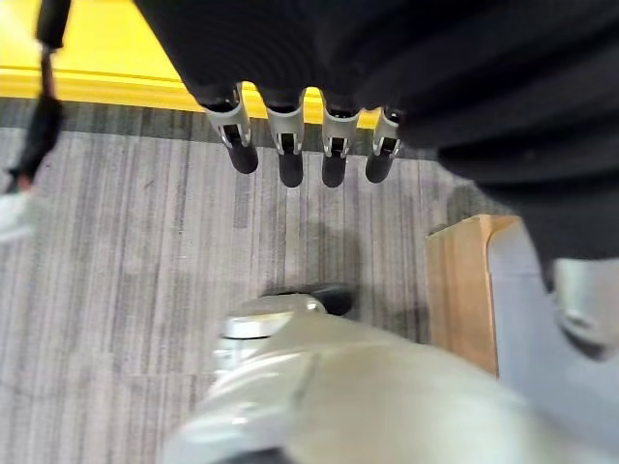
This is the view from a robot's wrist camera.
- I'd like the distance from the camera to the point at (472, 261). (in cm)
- 51.7 centimetres
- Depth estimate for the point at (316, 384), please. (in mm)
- 153 millimetres
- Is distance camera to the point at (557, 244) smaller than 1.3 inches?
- Nope
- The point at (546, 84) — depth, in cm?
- 4.9 centimetres
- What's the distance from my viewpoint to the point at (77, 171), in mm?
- 618 millimetres
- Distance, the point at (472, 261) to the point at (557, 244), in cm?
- 48.9 centimetres
